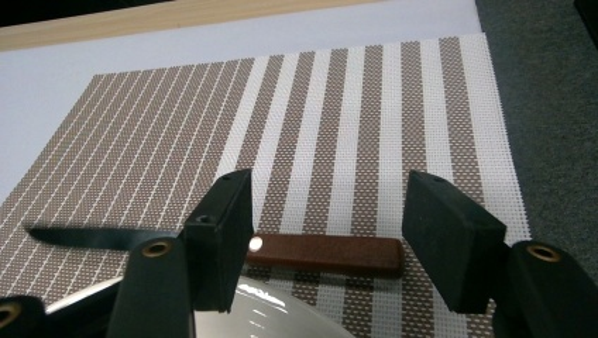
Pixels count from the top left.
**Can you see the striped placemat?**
Yes.

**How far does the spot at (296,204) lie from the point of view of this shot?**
153 mm.

